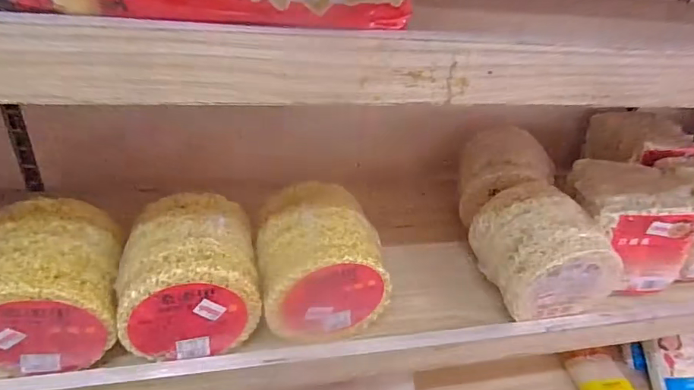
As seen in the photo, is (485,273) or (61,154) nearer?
(485,273)

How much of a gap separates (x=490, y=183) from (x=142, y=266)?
382mm

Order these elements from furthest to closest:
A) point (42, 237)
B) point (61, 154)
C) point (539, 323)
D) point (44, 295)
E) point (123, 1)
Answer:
point (61, 154) → point (539, 323) → point (42, 237) → point (44, 295) → point (123, 1)

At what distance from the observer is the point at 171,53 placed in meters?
0.26

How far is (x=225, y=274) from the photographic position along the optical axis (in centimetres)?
37.2

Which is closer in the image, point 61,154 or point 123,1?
point 123,1

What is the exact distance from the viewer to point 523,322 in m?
0.47

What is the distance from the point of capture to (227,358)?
0.42m

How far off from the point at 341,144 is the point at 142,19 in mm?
477

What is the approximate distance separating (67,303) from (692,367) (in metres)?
0.90

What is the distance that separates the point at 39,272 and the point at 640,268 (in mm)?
581

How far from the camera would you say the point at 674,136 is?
656 mm

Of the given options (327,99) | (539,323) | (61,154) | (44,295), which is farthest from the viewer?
(61,154)

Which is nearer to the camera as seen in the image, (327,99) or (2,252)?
(327,99)

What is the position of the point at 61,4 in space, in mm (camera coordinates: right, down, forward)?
(-148, -99, 241)

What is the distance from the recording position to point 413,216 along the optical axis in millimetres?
810

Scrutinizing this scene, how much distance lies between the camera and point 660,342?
2.521ft

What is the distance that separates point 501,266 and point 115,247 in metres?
0.37

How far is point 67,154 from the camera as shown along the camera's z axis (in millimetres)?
598

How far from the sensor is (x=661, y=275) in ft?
1.72

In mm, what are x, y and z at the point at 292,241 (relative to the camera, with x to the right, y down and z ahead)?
(-49, 42, 416)

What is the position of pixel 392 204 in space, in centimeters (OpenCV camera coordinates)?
(7.8, 1.6, 79.3)

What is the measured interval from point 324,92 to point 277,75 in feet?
0.10
